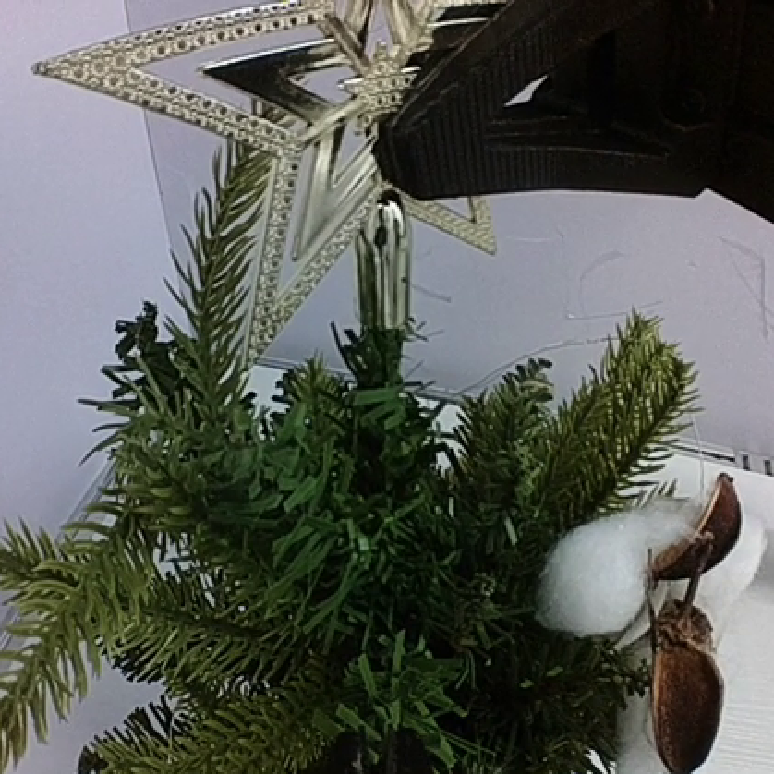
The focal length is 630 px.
Which sideways move, left or right, gets the gripper away from the cotton boll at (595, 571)?
A. left
B. right
Answer: A. left
which way does the star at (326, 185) need to move to get to the cotton boll? left or right?
A. right
B. left
Answer: A. right
I need the image direction: is the cotton boll up or down from the star in this shot?
A. down
B. up
Answer: A. down
Hey, if I nudge the gripper 50 mm forward, are the fingertips going to end up past the star?
A. No
B. Yes
Answer: B. Yes
